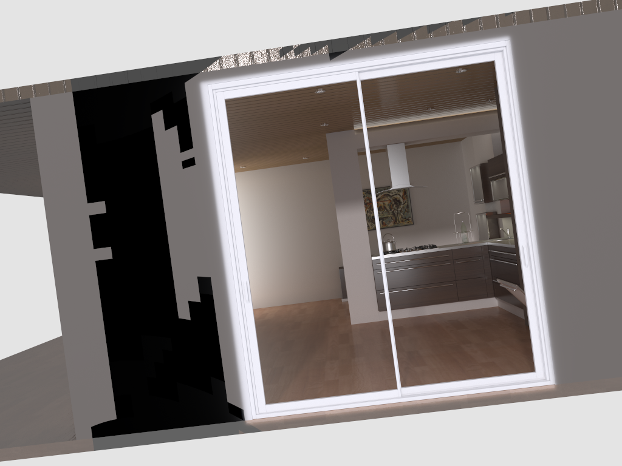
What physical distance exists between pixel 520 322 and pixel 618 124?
9.65 feet

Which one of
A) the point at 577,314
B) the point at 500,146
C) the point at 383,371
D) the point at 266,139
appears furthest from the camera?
the point at 500,146

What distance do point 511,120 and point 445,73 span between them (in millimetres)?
1294

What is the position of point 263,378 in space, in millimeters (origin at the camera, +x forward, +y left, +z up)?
(5286, 462, -1433)

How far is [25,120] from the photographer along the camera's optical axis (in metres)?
4.82

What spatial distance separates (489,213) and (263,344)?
392 centimetres

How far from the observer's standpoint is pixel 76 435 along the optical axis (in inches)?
166

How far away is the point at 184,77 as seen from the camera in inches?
163

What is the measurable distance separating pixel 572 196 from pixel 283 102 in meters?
2.83

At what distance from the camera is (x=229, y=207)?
164 inches

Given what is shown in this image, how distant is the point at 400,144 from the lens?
7555 millimetres

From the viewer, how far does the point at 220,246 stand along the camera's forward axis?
13.6 ft

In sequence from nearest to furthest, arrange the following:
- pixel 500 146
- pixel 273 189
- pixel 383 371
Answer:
pixel 383 371 → pixel 500 146 → pixel 273 189

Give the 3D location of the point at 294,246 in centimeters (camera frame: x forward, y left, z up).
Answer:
(1052, 31, -27)

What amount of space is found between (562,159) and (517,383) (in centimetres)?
172

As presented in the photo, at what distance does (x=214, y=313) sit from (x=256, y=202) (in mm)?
6520

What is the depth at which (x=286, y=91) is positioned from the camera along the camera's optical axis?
504 centimetres

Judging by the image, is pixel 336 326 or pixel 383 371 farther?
pixel 336 326

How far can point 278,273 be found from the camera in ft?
34.6

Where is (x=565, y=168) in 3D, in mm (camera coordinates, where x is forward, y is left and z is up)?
(4004, -1890, 476)

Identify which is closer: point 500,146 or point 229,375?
point 229,375

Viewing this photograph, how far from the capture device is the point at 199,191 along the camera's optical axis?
13.6 ft

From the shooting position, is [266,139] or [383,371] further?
[266,139]
